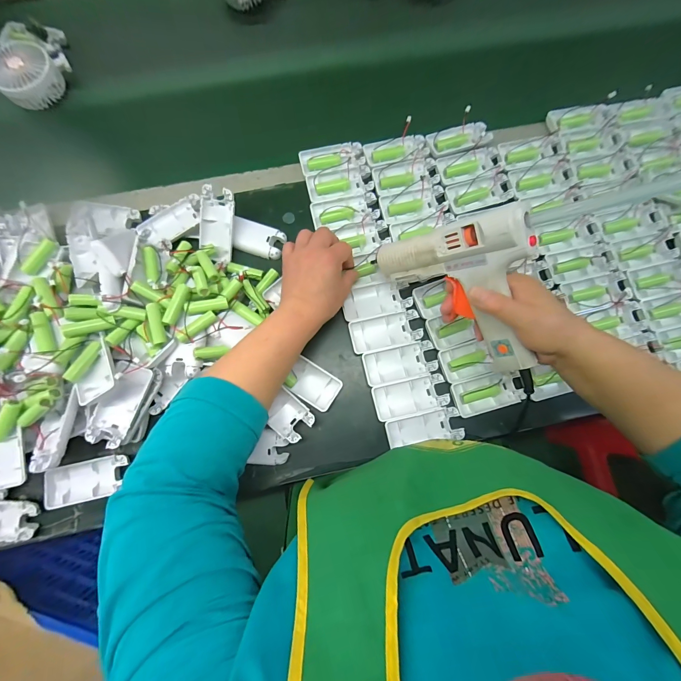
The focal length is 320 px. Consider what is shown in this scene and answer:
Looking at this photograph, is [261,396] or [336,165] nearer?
[261,396]

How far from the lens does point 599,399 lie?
1.028 ft

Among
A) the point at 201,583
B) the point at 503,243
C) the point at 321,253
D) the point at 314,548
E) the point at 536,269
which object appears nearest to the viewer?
the point at 201,583

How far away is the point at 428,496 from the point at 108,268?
1.343 ft

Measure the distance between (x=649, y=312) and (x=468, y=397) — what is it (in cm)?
27.8

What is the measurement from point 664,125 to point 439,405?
576 mm

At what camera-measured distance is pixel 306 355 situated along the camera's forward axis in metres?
0.427

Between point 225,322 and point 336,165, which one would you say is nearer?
point 225,322

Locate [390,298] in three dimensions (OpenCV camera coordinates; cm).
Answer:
(6.9, -5.9, 44.3)

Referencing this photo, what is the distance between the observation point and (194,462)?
0.262 metres

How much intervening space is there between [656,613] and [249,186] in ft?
1.873

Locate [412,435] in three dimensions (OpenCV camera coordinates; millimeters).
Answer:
(93, 122, 410)

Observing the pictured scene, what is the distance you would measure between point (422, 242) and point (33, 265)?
451 mm

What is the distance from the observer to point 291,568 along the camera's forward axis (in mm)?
236

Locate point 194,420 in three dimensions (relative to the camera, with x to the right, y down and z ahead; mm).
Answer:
(-127, 69, 276)

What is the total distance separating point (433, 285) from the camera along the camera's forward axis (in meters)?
0.431

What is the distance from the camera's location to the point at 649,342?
431mm

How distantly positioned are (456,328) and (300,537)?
1.007ft

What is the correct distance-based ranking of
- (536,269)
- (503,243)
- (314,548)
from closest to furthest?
1. (314,548)
2. (503,243)
3. (536,269)

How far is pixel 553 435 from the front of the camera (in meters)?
1.001

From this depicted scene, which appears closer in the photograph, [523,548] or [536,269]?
[523,548]

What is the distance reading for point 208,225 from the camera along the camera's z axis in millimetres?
426

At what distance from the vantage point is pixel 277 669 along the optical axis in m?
0.173
